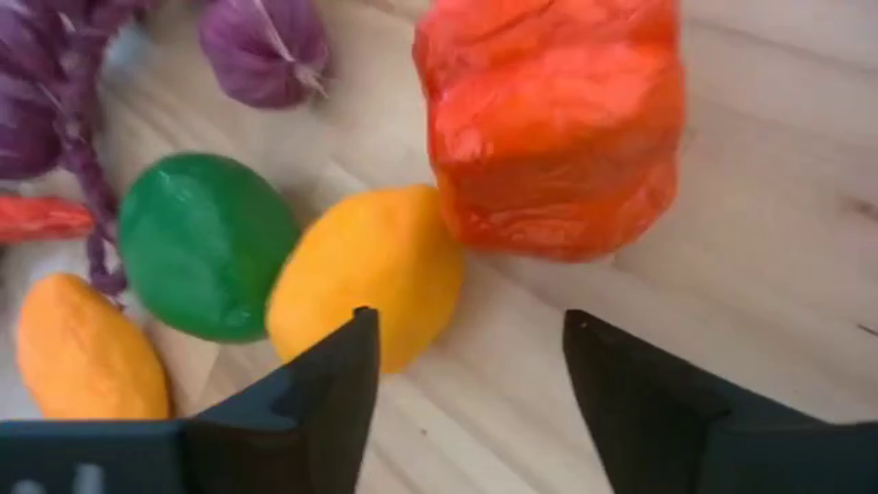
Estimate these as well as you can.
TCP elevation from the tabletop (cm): 5
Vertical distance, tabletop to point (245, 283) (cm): 5
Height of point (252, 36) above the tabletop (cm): 4
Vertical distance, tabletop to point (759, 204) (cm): 0
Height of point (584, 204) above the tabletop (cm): 6
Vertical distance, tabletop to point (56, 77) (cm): 4
